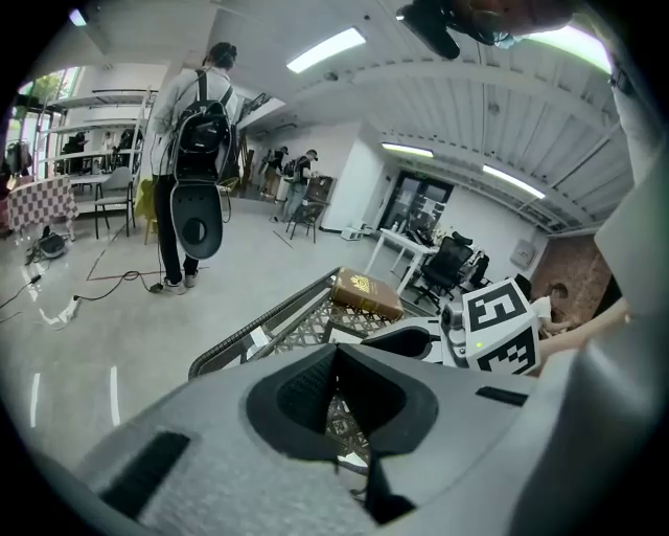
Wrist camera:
Along the camera's viewing axis, the point at [331, 155] is 339.6 centimeters out.
The offset in depth of the point at [451, 156] relative to the point at [333, 333] is 211.3 centimeters.
The direct distance between the point at [378, 294] and the point at [205, 331] works out to 101.2 centimeters.
From the viewpoint of this photo, the point at [249, 336] is 25.9 centimeters away.
The photo places the point at [438, 203] at a depth of 395.2 centimeters.
Between the point at [378, 294] and the point at [205, 331], the one that lies farther from the camera is the point at [205, 331].
